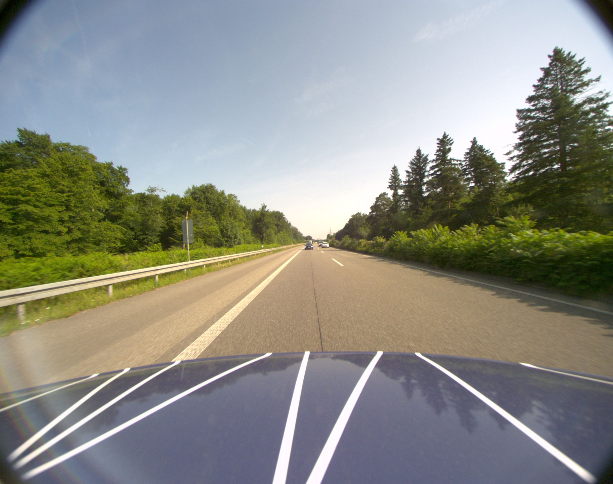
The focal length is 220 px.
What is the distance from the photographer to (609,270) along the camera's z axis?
4.83m

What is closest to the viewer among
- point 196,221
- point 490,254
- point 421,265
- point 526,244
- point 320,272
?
point 526,244

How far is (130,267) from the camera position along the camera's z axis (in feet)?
28.0

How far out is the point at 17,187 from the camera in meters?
19.6

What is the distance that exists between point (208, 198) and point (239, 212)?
9368mm

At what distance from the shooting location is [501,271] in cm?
742

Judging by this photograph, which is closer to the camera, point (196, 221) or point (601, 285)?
point (601, 285)

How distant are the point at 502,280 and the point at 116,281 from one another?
1280cm

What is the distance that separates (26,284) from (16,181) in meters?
24.3

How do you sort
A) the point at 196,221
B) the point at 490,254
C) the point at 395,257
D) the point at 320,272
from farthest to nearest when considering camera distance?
1. the point at 196,221
2. the point at 395,257
3. the point at 320,272
4. the point at 490,254

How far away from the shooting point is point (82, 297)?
21.8 ft

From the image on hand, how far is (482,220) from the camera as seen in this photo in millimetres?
43247

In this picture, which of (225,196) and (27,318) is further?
(225,196)

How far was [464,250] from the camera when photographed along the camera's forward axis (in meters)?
9.89

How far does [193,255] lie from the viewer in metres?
13.2

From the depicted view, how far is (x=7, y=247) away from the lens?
1774cm

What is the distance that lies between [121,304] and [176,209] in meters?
60.1

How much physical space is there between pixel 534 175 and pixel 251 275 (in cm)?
4121

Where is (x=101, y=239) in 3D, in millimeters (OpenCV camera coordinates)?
(-35673, -940, 37272)

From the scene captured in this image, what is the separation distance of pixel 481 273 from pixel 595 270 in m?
3.47

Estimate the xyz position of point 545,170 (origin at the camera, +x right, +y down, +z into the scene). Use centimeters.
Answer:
(3373, -1038, 3050)

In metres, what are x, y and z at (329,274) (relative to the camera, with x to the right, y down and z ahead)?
(1.08, 1.51, 10.85)
